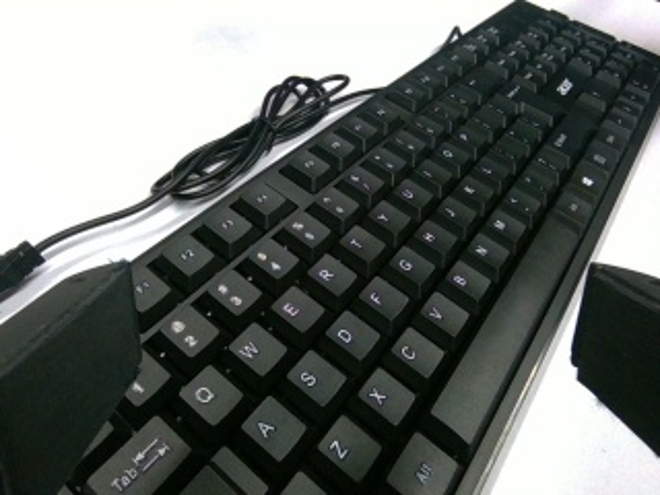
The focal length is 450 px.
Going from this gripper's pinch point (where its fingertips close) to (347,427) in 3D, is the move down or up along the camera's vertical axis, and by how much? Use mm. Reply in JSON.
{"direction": "down", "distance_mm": 43}

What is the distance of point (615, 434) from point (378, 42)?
27.2 centimetres

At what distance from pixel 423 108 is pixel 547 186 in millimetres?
75

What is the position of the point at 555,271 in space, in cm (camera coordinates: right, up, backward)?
(8.9, -0.9, -17.9)

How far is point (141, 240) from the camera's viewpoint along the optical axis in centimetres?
18.0

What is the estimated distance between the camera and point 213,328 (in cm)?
13.7

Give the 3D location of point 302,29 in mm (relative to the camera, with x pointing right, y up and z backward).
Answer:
(-20, 154, -315)

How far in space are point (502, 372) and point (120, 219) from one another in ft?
0.517

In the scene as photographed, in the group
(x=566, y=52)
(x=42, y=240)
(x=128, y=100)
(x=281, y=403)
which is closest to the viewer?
(x=281, y=403)

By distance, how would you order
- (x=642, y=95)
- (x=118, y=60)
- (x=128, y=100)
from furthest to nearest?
(x=642, y=95) → (x=118, y=60) → (x=128, y=100)

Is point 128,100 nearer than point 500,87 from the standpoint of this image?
Yes

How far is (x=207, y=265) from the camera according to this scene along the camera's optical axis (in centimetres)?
15.1

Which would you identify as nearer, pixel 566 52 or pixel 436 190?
pixel 436 190

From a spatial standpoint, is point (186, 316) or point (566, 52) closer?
point (186, 316)

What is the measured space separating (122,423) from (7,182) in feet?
0.436

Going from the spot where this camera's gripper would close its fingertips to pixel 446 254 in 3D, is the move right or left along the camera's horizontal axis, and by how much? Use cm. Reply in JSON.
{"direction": "right", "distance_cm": 3.9}

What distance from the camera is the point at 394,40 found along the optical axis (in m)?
0.322

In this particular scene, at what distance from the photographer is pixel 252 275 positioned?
15.5 cm

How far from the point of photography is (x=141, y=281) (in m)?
0.143

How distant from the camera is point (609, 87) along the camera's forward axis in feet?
0.948

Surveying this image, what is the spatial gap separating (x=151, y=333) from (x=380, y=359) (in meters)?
0.072

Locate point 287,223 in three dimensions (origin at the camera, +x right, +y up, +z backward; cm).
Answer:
(-1.6, 0.9, -16.9)

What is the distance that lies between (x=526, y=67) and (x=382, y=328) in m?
0.222

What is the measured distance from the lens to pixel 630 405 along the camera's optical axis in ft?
0.243

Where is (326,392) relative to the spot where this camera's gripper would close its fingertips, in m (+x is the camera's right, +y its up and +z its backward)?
(-0.007, -0.035, -0.017)

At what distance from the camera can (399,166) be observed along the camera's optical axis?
0.200 m

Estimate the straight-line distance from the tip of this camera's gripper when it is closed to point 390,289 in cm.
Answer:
4.7
